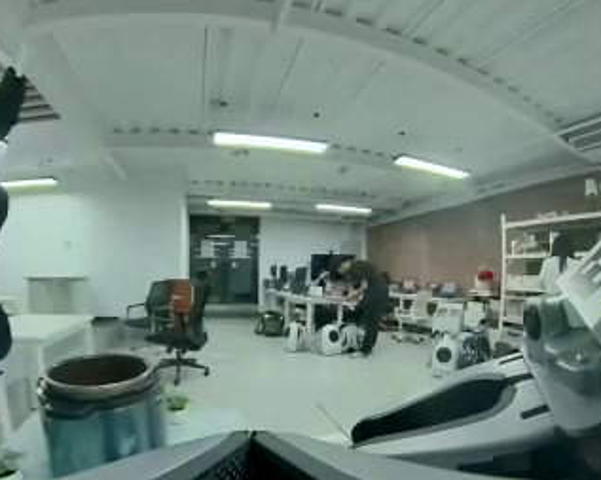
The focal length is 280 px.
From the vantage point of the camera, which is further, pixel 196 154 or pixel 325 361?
pixel 196 154

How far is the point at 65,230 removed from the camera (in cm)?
371.7

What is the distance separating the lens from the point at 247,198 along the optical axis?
17.533 ft

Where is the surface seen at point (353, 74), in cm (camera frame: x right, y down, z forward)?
(52.6, -154.6, 261.0)

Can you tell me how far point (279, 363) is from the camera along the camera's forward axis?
330.0cm

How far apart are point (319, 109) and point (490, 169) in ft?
10.62

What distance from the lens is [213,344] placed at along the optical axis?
396.7cm

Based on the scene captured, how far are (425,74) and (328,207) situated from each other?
325.1 cm

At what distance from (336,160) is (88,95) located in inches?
127.79

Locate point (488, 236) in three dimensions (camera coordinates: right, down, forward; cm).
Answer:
(309.3, -14.4, 449.6)

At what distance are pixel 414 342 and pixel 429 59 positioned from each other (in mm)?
4041

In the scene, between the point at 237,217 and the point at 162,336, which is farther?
the point at 237,217

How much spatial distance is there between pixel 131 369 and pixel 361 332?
3.87 metres

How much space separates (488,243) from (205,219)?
4978mm

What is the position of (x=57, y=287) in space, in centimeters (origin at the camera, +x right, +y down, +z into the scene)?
(-361.7, 59.6, 332.3)

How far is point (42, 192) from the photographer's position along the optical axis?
3.64 m

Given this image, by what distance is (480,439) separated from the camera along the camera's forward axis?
3.62 inches

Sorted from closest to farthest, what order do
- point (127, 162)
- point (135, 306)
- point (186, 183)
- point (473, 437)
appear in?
point (473, 437), point (135, 306), point (127, 162), point (186, 183)

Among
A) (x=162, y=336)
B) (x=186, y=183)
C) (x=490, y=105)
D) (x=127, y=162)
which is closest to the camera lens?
(x=162, y=336)

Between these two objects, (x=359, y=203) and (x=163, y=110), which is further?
(x=359, y=203)

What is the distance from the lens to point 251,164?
461.0 cm

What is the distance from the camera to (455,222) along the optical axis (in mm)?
4976

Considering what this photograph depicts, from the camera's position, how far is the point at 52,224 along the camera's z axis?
3630mm
